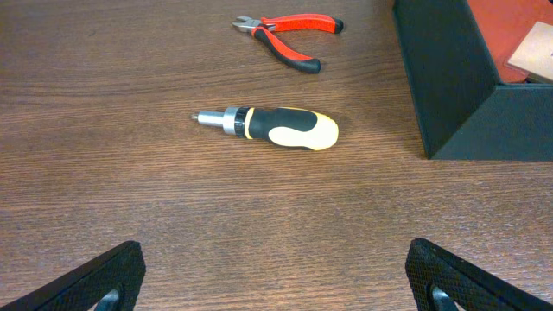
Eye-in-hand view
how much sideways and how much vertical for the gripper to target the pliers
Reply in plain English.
Aligning the claw with the pliers in the gripper's frame takes 0.042 m right and 0.070 m up.
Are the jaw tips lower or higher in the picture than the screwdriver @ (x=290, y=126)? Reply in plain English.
The jaw tips are lower in the picture.
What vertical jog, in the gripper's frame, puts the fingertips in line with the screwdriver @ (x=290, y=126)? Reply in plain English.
Measured in the wrist cam image, the screwdriver's vertical distance from the end effector's aim line is 0.004 m up.
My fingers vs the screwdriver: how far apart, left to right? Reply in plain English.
The left-right offset of the screwdriver with respect to the end effector is 0.010 m right.
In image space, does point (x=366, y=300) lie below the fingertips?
Yes.
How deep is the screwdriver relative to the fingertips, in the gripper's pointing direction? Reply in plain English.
The screwdriver lies ahead of the gripper tips, along the gripper axis, by 0.116 m.
